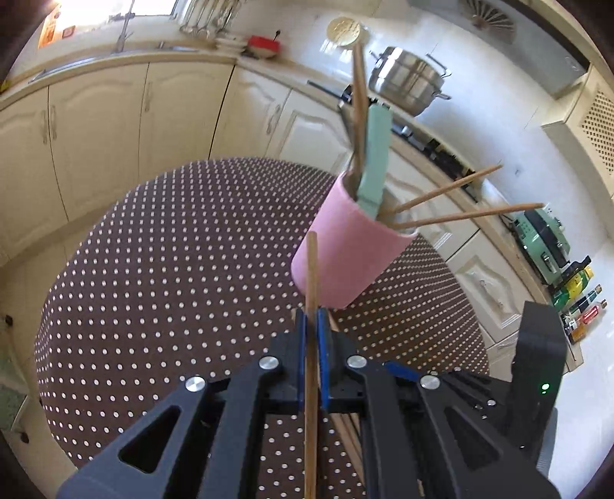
Query: Looking at this photo, would you say the wooden chopstick at (312, 269) is nearer to the camera than the steel pot at (407, 81)? Write 1 for yes and 0 for no.
Result: 1
Query: Would you say the pink cup at (345, 250) sits under 300 millimeters away from the camera? Write 1 for yes and 0 for no.
Result: 1
Query: Of the mint-green utensil at (378, 154) and point (287, 230), which lies nearer to the camera?
Result: The mint-green utensil at (378, 154)
Query: I'd like to know how much farther point (446, 157) is than point (303, 213) from where the camera is. [mm]
Result: Around 458 millimeters
Query: Would you say point (345, 78) is behind point (167, 204), depth-wise, from the camera's view? Write 1 for yes and 0 for no.
Result: 1
Query: camera distance: point (425, 92) less than point (331, 261)? Write 1 for yes and 0 for no.
Result: 0
